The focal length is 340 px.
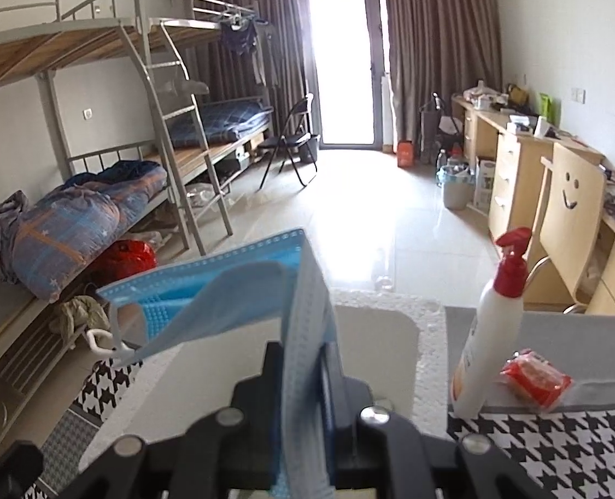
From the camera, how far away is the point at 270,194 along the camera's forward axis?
2.800 meters

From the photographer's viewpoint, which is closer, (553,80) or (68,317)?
(68,317)

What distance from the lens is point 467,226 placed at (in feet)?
7.021

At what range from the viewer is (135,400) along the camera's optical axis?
0.511 ft

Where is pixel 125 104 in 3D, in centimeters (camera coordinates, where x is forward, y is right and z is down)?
(254.2, -165.5, -136.3)

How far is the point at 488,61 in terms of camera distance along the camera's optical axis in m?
2.694

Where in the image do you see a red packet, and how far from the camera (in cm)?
[535,379], 28.2 cm

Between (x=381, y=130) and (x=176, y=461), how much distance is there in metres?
3.864

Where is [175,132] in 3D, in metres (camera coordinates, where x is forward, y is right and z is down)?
(2.934, -1.265, -1.144)

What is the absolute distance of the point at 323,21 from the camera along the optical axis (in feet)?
9.960

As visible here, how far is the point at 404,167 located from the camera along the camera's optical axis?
3165mm

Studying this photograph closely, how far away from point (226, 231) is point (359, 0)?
9.324 feet

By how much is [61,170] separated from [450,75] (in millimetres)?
3641

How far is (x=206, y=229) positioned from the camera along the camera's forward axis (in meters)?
2.330

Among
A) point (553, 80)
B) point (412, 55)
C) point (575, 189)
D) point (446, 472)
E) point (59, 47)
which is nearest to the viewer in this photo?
point (446, 472)

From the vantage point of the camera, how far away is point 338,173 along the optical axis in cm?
311.5

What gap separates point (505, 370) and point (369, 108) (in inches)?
142.24

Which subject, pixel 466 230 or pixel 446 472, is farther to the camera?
pixel 466 230

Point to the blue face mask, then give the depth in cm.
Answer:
(244, 300), 11.5 cm

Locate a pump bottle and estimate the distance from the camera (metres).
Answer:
(490, 332), 0.233 metres
